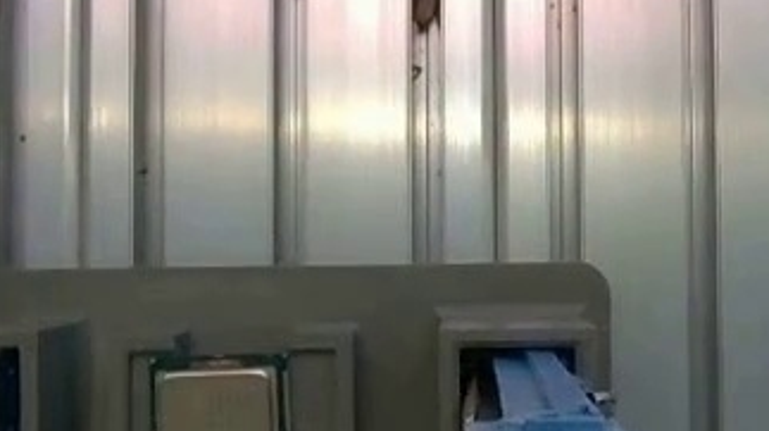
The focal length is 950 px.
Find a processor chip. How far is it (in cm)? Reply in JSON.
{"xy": [215, 410], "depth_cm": 24.9}
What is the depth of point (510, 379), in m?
0.197
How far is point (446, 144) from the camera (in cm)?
27.4
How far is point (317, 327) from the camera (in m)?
0.257
